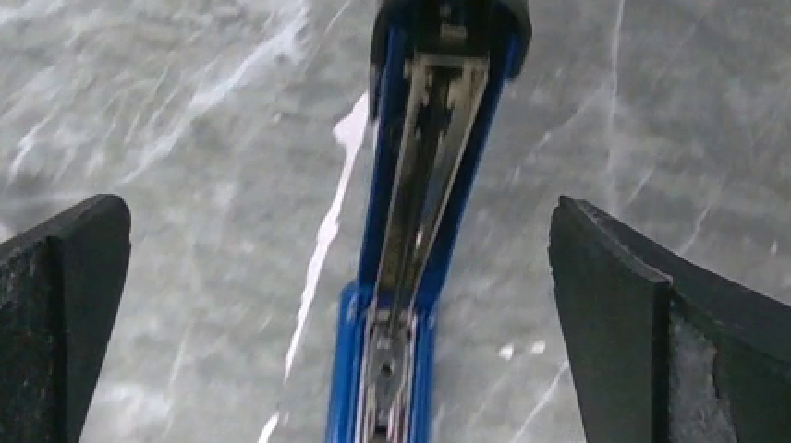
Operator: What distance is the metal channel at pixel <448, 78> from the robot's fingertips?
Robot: 3 cm
